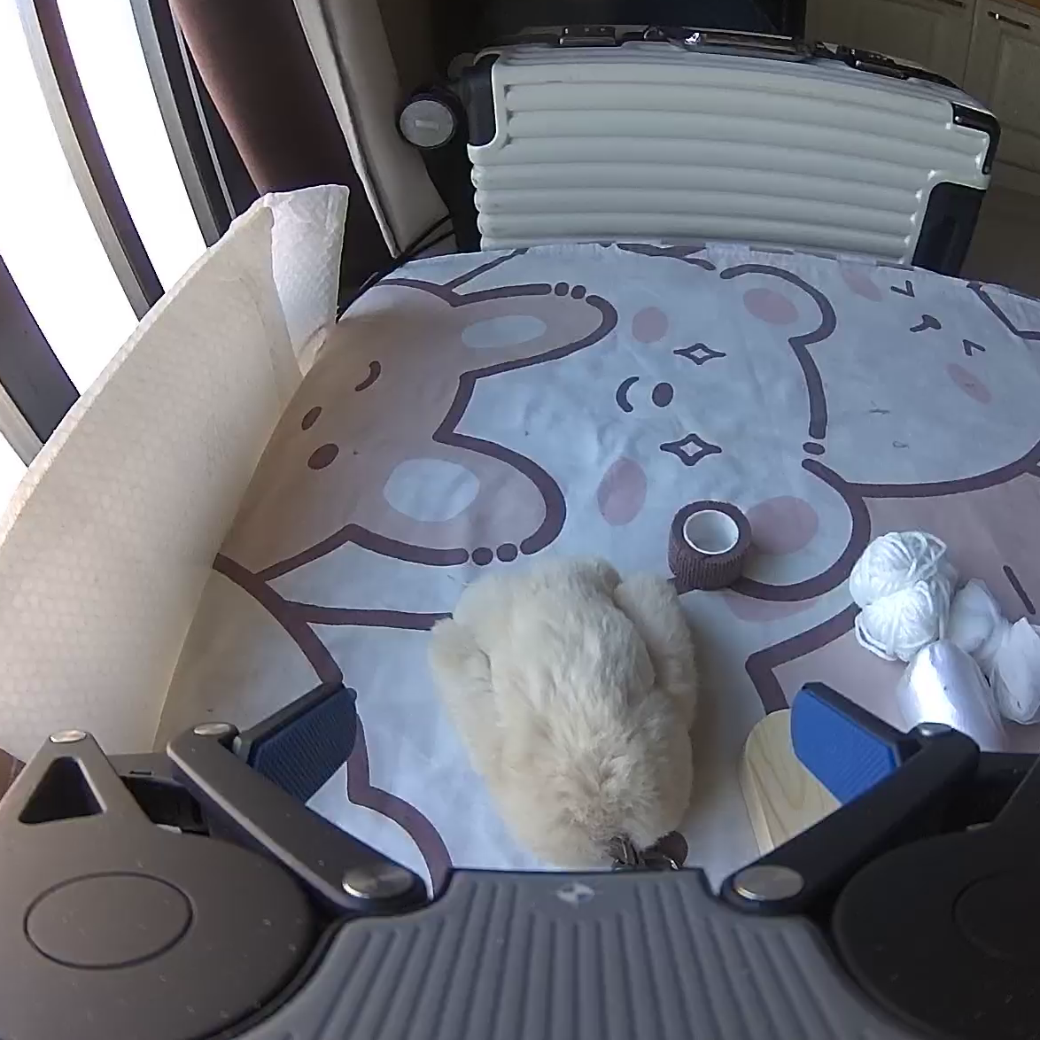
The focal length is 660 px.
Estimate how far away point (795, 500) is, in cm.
38.8
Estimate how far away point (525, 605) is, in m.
0.278
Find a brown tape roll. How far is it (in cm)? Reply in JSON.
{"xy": [710, 542], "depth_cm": 35.2}
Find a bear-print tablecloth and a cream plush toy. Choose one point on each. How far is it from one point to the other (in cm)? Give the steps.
Bear-print tablecloth: pixel (753, 385), depth ≈ 45.4 cm
Cream plush toy: pixel (576, 704), depth ≈ 24.5 cm
Gap in the image plane ≈ 21.4 cm
Depth gap = 45.4 - 24.5 = 20.9 cm
Total distance = sqrt(gap in the image plane^2 + depth gap^2) = sqrt(21.4^2 + 20.9^2) = 29.9 cm
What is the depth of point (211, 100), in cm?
43.1
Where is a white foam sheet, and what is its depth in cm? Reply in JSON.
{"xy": [124, 509], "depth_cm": 29.5}
